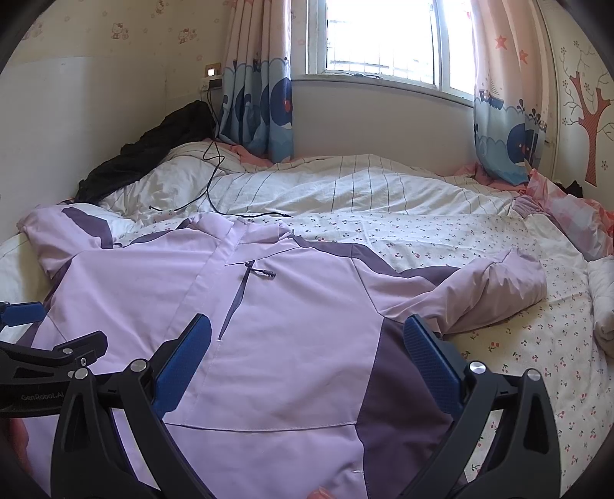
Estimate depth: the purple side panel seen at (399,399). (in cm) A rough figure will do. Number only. 16
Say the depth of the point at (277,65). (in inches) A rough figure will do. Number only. 28
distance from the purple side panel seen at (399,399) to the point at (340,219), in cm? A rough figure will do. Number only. 46
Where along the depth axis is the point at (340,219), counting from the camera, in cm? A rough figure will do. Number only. 57
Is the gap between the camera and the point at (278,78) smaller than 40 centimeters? no
